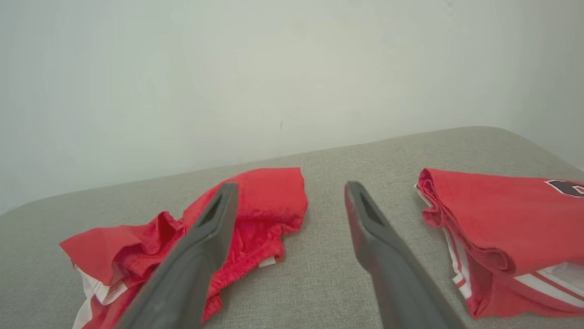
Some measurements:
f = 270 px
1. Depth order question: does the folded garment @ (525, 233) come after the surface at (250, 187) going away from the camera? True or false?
false
